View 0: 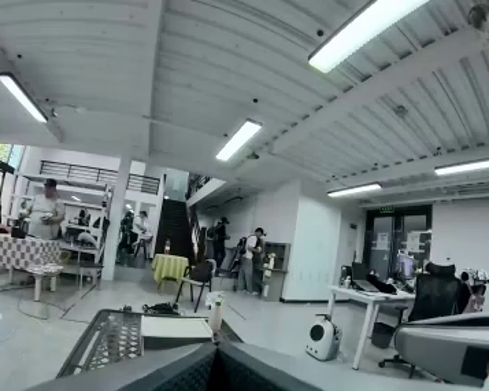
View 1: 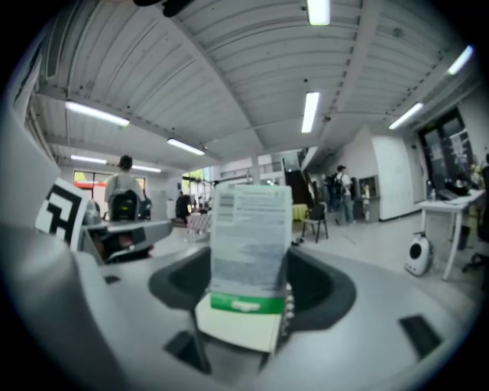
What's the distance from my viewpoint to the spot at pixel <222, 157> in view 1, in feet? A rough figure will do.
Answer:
15
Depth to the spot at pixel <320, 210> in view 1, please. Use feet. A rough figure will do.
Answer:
7
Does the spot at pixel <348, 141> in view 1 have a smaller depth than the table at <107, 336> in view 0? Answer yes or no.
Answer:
No
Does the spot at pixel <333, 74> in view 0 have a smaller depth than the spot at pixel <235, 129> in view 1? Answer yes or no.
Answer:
Yes
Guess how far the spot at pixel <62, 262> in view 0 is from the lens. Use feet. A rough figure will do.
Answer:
7
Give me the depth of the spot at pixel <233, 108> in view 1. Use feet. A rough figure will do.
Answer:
7
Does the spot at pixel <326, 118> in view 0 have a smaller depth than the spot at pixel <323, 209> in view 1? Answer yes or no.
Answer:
No
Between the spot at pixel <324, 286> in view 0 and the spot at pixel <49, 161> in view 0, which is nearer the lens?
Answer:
spot at pixel <324, 286> in view 0
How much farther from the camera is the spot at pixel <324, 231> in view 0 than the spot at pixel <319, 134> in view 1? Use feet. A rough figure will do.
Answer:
5
